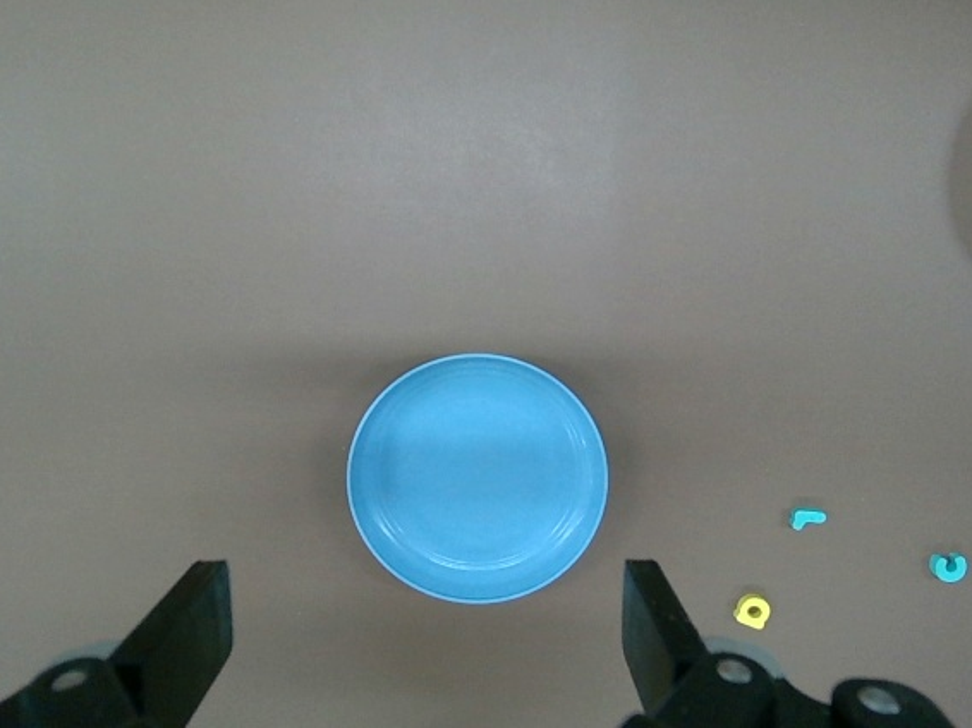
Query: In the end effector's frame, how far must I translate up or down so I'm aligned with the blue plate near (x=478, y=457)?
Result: 74 millimetres down.
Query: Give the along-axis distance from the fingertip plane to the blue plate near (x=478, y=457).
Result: 354 millimetres.
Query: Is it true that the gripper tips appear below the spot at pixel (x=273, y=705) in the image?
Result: No.
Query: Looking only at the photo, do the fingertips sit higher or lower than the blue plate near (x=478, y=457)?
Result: Lower.
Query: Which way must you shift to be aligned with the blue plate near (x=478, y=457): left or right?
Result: Right.
